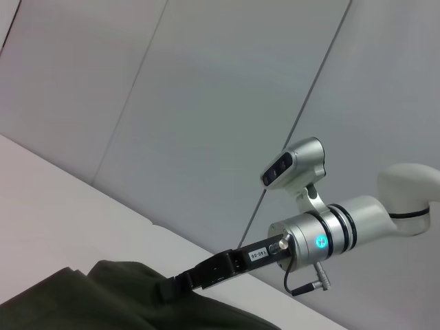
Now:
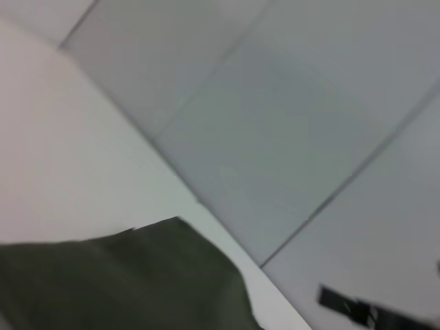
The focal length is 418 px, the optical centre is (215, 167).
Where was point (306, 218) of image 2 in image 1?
[258, 201]
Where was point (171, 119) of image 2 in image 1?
[102, 155]
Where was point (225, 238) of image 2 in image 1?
[191, 248]
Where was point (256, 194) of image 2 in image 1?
[206, 197]
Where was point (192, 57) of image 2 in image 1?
[100, 91]
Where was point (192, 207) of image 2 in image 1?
[149, 231]
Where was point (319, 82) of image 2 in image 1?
[224, 74]
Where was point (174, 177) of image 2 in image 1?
[124, 209]
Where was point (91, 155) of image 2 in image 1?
[25, 219]
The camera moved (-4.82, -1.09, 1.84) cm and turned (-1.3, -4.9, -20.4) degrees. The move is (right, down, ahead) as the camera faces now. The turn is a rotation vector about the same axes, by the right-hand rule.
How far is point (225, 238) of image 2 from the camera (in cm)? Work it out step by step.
Same point in image 1: (191, 248)
Lens distortion: small
Without the rotation = (191, 248) rotated by (1.3, 4.9, 20.4) degrees = (201, 231)
Shift in x = 201 − 225 = -24 px
Pixels from centre = 201 − 215 = -14 px
Depth = (focal length × move right − pixels from centre × move ahead) ÷ shift = (418 × (-4.82) − (-14) × 1.84) ÷ (-24) = (-2014.76 − (-25.76)) ÷ (-24) = -1989 ÷ (-24) = 82.9 cm
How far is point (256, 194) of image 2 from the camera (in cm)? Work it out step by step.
Same point in image 1: (206, 197)
Lens distortion: small
Without the rotation = (206, 197) rotated by (1.3, 4.9, 20.4) degrees = (233, 189)
Shift in x = 233 − 256 = -23 px
Pixels from centre = 233 − 215 = 18 px
Depth = (focal length × move right − pixels from centre × move ahead) ÷ shift = (418 × (-4.82) − 18 × 1.84) ÷ (-23) = (-2014.76 − 33.12) ÷ (-23) = -2047.88 ÷ (-23) = 89.0 cm
